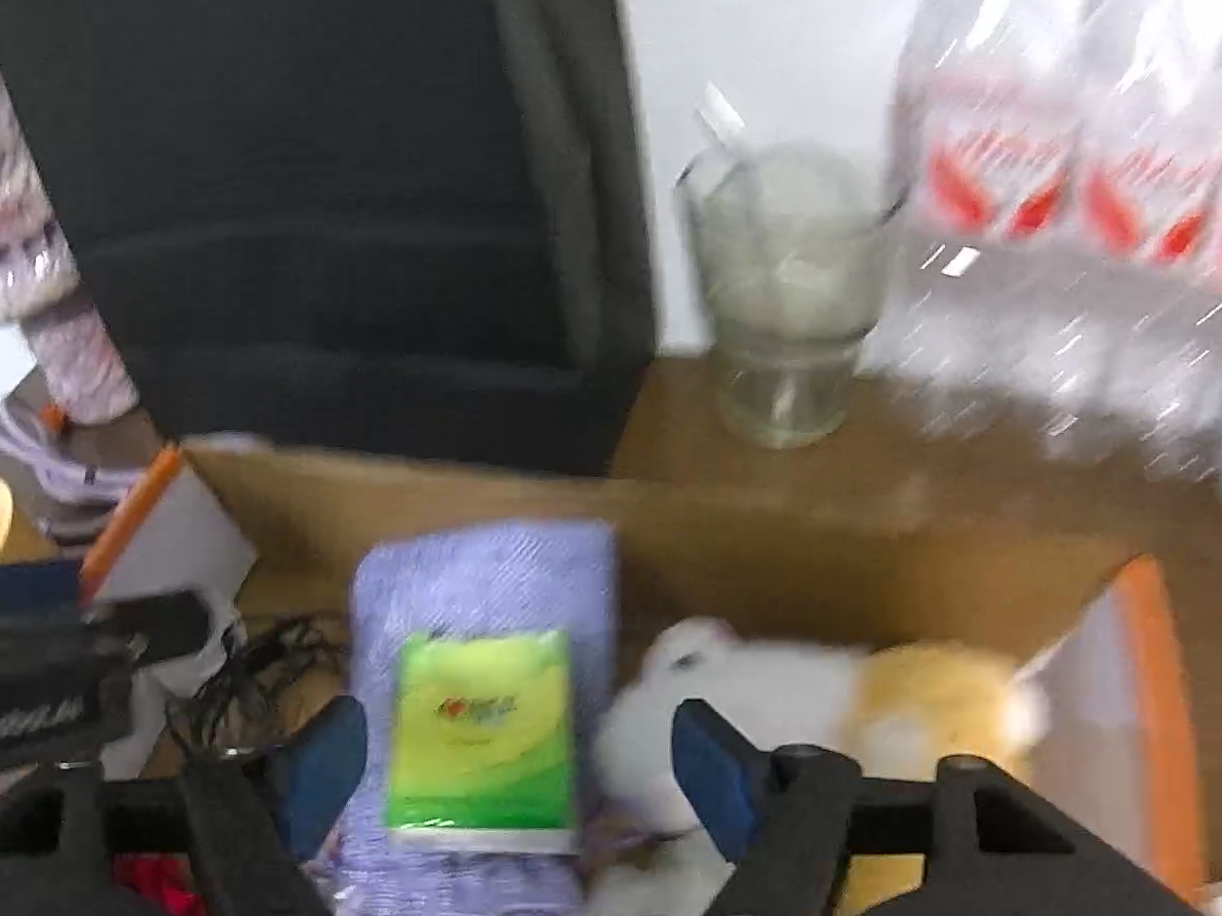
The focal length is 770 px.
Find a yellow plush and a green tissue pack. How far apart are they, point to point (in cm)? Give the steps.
Yellow plush: pixel (928, 702), depth ≈ 16.8 cm
Green tissue pack: pixel (482, 767), depth ≈ 19.7 cm
Gap in the image plane ≈ 11.4 cm
Depth gap = 19.7 - 16.8 = 2.9 cm
Straight-line distance = √(gap in the image plane² + depth gap²) = √(11.4² + 2.9²) = 11.8 cm
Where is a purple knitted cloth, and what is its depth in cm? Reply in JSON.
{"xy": [511, 578], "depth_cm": 23.0}
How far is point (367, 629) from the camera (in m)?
0.25
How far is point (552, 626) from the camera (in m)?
0.23
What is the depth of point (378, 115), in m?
0.21
